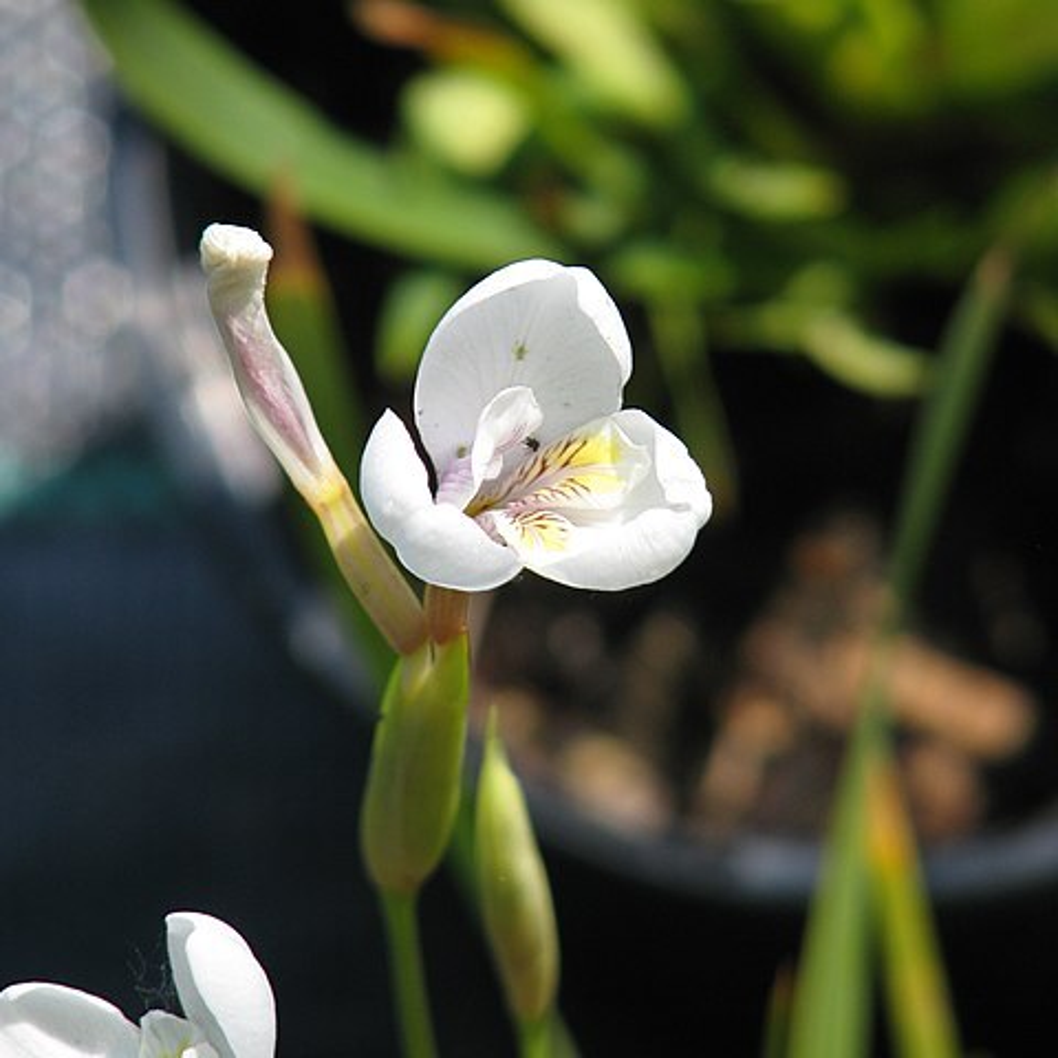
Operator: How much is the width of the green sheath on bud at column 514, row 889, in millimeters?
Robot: 8
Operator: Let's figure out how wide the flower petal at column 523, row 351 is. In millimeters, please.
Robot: 22
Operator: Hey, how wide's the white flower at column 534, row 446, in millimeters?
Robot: 32
